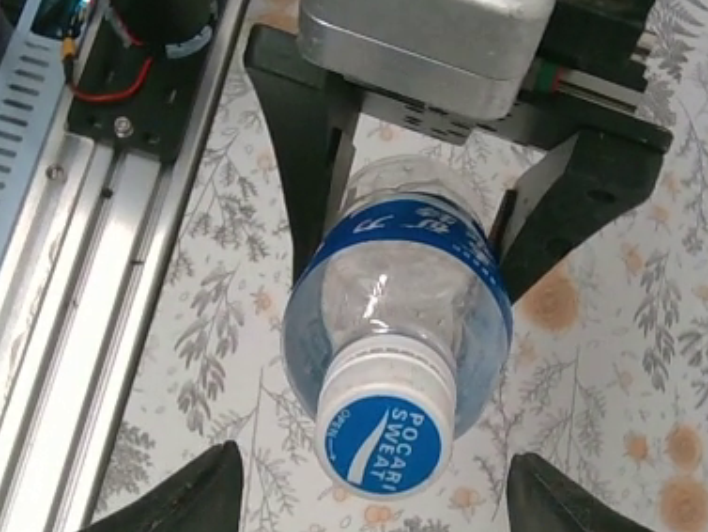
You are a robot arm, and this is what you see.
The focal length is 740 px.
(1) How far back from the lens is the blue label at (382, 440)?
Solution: 15.3 centimetres
